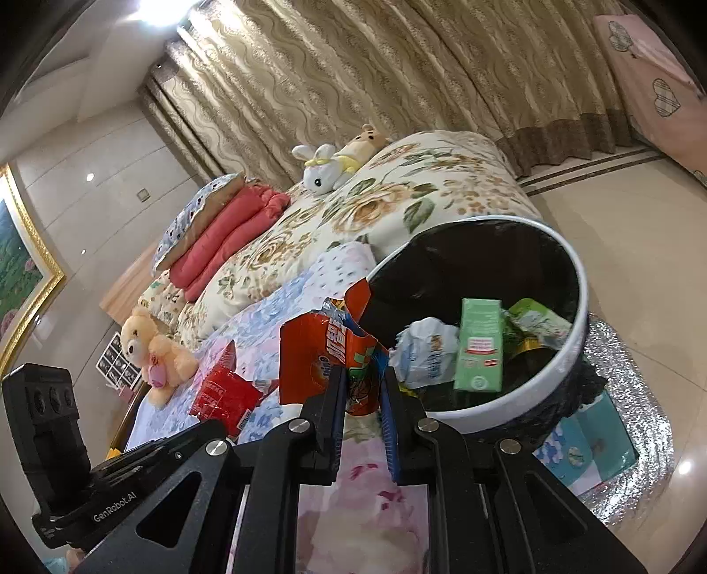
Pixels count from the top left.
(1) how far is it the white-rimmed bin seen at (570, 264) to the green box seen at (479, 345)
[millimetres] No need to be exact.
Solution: around 93 mm
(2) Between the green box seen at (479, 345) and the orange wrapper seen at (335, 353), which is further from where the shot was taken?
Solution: the green box
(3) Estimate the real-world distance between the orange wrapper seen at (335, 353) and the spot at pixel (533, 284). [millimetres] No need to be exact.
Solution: around 214 mm
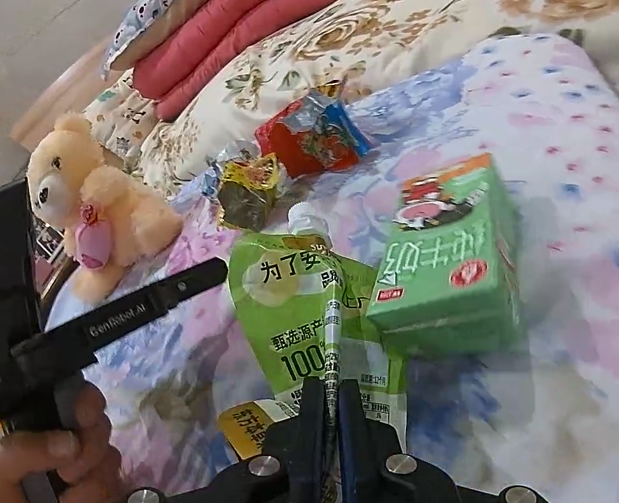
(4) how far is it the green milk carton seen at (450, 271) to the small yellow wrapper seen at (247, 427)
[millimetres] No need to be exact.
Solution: around 89 mm
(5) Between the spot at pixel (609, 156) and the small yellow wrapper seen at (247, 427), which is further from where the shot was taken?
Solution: the spot at pixel (609, 156)
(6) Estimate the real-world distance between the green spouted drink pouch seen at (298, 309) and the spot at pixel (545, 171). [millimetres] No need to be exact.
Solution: around 145 mm
